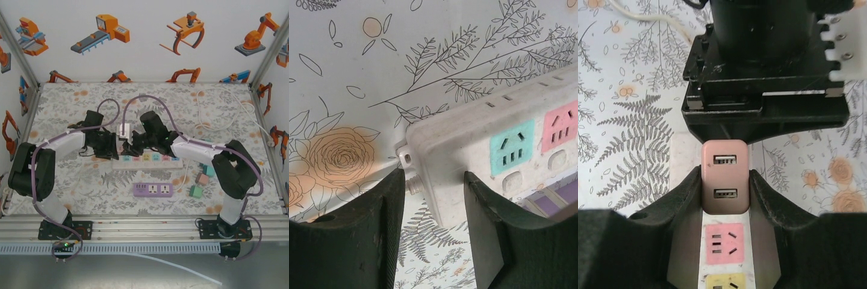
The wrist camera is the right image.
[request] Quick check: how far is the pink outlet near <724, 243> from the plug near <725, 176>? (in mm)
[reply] 110 millimeters
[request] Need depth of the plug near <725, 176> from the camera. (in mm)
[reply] 125 millimeters
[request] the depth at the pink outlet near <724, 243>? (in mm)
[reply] 210 millimeters
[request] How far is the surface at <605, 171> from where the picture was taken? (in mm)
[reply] 242 millimeters
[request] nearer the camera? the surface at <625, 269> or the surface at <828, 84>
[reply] the surface at <625, 269>
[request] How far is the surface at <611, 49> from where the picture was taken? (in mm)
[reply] 270 millimeters
